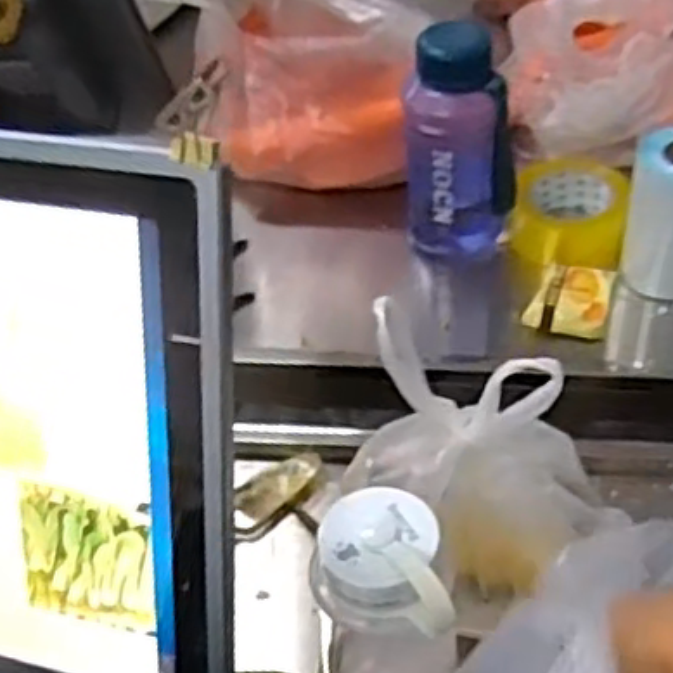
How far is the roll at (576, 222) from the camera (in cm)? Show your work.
Endpoints: (510, 215), (626, 215)
Actual size: about 11.1 cm
Apparent size = 626 - 510 = 116 px
Focal length: about 1010 px
Distance = focal length * actual size / apparent size = 1010 * 11.1 / 116 = 96.6 cm
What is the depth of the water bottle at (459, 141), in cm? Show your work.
Endpoints: (454, 21), (463, 263)
Actual size: about 21.8 cm
Apparent size = sqrt((463 - 454)^2 + (263 - 21)^2) = 242 px
Distance = focal length * actual size / apparent size = 1010 * 21.8 / 242 = 91.0 cm
